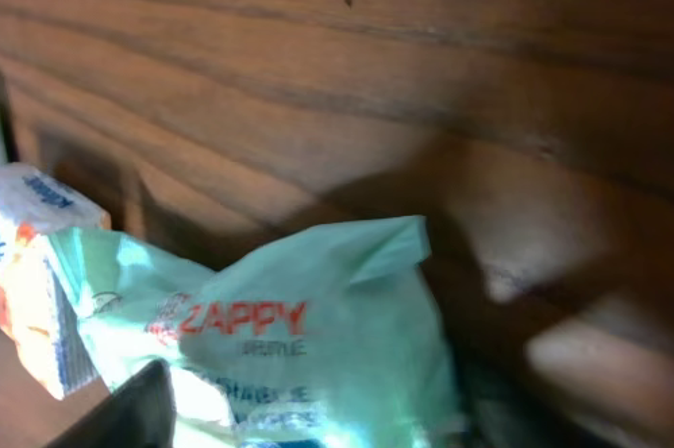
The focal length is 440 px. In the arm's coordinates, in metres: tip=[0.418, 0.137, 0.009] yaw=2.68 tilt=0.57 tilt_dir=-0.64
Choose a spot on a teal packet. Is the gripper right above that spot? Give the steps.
Teal packet: pixel (296, 338)
Where the gripper would land: (301, 390)
Error right in the picture ≈ 0.003 m
Error up in the picture ≈ 0.018 m
Picture right, in the arm's axes = (cos(yaw), sin(yaw)) = (cos(2.68), sin(2.68)) = (-0.895, 0.445)
Picture up, in the arm's axes = (-sin(yaw), cos(yaw)) = (-0.445, -0.895)
Move = error right * picture right + error up * picture up = 0.003 * (-0.895, 0.445) + 0.018 * (-0.445, -0.895) = (-0.011, -0.015) m
New position = tip + move = (0.418, 0.137) + (-0.011, -0.015) = (0.407, 0.122) m
Distance to move = sqrt((-0.011)^2 + (-0.015)^2) = 0.019 m
Lined up (within 0.02 m)? 0.019 < 0.02, so yes
